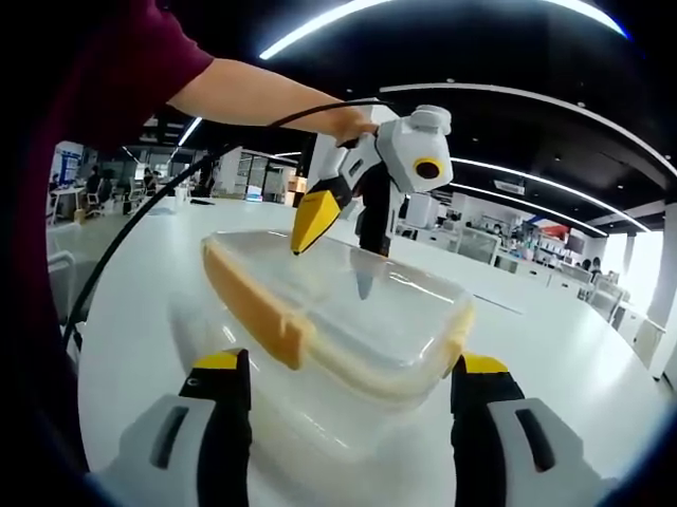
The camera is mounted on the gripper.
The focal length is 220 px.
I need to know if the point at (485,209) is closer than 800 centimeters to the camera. yep
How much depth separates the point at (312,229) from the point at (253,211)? approx. 88.5 centimeters
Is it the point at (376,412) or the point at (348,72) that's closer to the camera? the point at (376,412)
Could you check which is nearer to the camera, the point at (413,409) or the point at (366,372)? the point at (366,372)
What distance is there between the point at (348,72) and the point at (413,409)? approx. 361.9 centimeters
